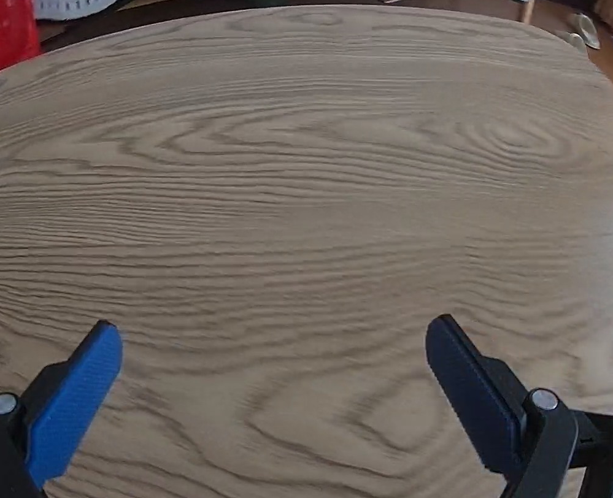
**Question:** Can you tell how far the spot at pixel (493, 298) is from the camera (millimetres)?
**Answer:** 187 millimetres

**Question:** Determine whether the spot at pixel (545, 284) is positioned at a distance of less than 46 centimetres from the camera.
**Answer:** yes

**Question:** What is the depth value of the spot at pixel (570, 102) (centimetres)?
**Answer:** 26.5 centimetres

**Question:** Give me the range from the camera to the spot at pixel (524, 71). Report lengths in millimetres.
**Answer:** 285 millimetres

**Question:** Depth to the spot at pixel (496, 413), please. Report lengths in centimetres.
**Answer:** 7.1 centimetres

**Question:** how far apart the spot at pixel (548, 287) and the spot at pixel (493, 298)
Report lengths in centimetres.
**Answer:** 4.0 centimetres

